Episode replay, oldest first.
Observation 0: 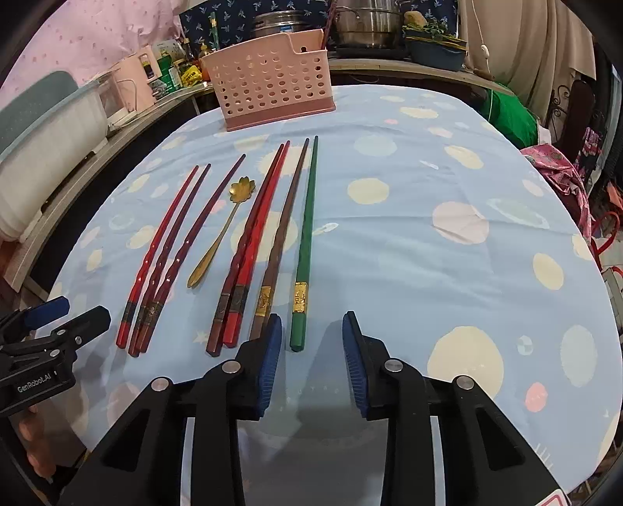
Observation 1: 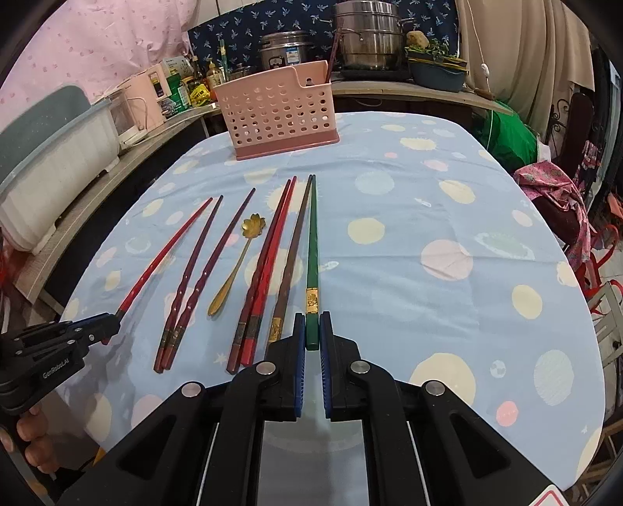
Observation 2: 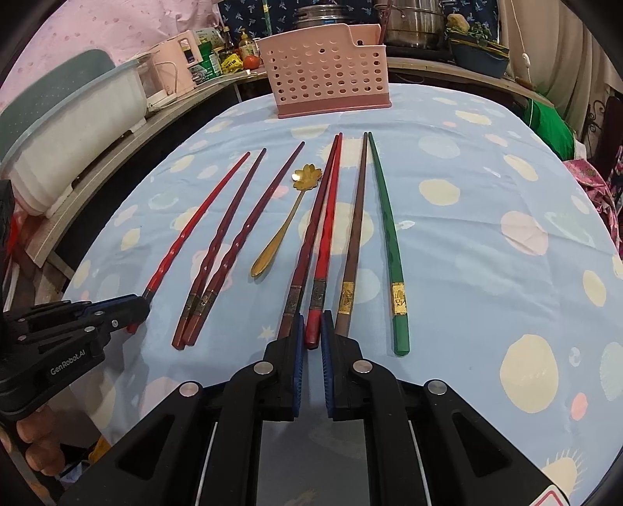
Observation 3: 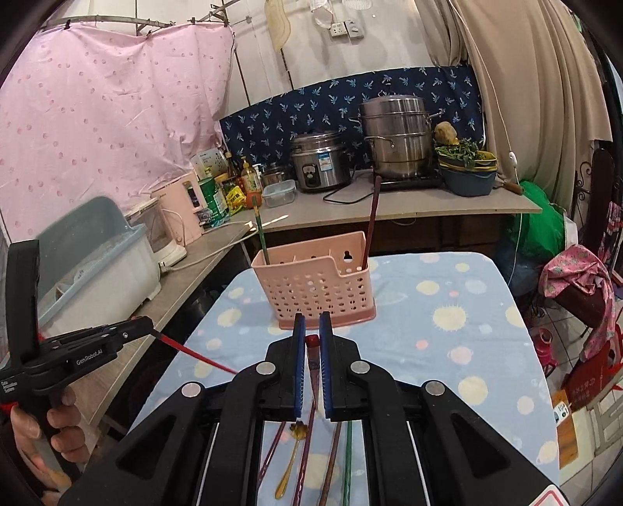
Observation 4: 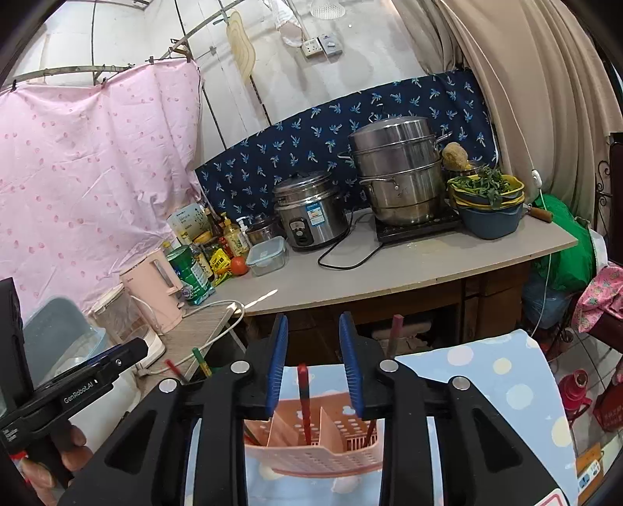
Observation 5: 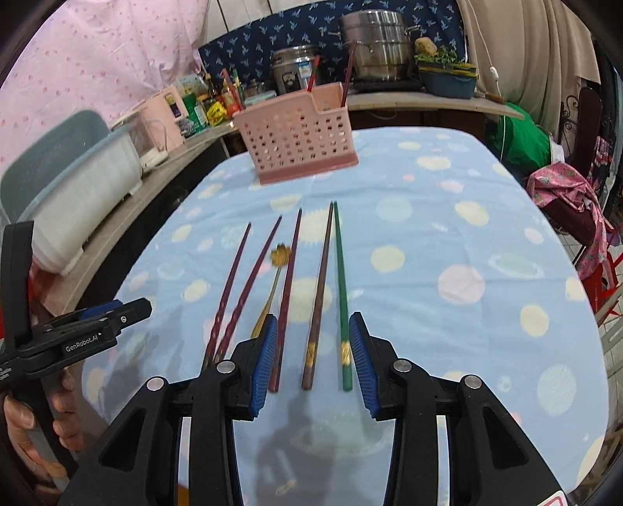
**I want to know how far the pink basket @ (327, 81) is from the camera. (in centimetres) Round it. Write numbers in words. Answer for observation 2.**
Twenty-eight centimetres.

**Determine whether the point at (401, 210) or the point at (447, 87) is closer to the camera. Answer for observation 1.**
The point at (401, 210).

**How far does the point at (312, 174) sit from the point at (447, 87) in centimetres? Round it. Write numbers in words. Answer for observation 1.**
Seventy-five centimetres.

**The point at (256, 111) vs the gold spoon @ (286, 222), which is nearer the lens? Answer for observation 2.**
The gold spoon @ (286, 222).

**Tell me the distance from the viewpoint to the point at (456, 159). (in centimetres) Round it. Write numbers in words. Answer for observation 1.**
Twenty-nine centimetres.

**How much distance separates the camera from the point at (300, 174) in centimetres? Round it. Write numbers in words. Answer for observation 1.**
Thirty-one centimetres.

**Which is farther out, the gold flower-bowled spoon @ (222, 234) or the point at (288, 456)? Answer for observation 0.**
The gold flower-bowled spoon @ (222, 234).

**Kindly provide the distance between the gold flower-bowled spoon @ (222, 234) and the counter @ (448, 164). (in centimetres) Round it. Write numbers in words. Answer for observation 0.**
Twenty-two centimetres.

